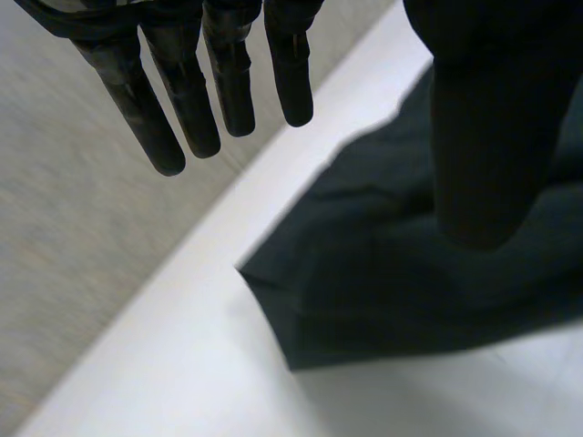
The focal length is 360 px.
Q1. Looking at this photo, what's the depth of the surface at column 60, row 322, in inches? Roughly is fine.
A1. Estimated at 20 in.

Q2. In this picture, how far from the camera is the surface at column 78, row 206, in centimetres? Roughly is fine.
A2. It's roughly 52 cm from the lens.

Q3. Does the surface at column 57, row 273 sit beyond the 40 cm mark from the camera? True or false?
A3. True

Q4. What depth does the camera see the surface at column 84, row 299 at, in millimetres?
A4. 534 mm, roughly.

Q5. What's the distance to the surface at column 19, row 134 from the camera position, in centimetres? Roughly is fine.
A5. It's about 48 cm away.

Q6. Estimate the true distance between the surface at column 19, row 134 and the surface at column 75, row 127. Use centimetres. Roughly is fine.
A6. About 7 cm.

